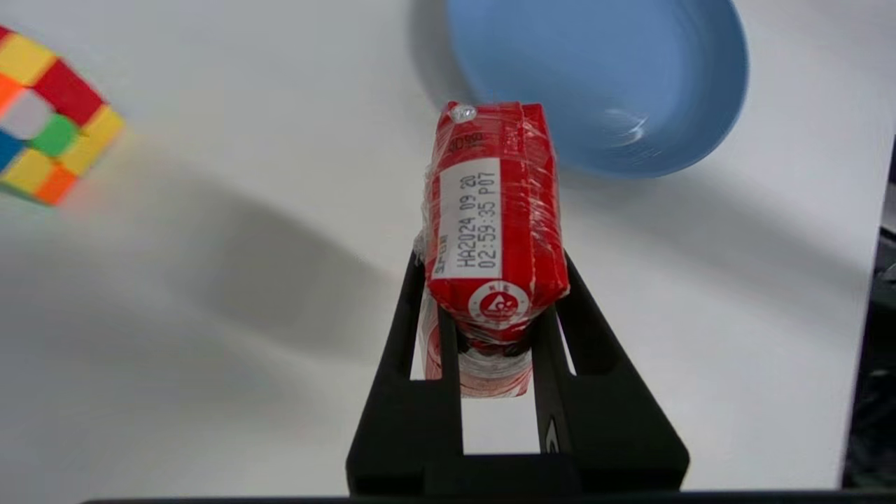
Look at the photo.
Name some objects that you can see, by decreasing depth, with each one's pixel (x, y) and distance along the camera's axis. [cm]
1. blue plate: [633, 89], 29.8 cm
2. colorful puzzle cube: [54, 125], 19.9 cm

